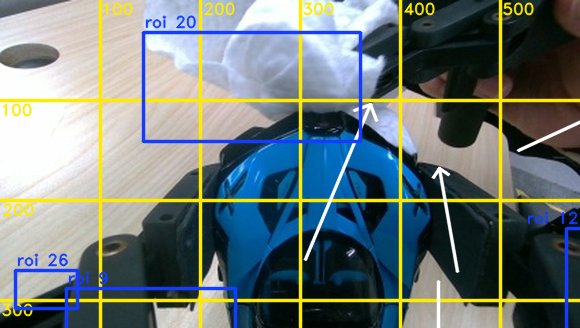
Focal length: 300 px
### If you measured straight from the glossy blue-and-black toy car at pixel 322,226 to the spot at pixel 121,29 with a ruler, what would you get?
Approximately 41.4 centimeters

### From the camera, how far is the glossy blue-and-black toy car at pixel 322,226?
Approximately 7.6 centimeters

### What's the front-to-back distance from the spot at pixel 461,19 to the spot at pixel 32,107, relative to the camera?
Approximately 16.5 centimeters

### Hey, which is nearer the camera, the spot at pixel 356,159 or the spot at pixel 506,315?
The spot at pixel 356,159

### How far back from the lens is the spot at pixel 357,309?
Approximately 7.4 centimeters

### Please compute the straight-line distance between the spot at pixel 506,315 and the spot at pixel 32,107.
Approximately 42.7 centimeters

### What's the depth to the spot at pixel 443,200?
Approximately 7.8 centimeters

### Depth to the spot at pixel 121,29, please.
Approximately 37.2 centimeters

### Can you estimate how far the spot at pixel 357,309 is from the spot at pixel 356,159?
Approximately 3.8 centimeters

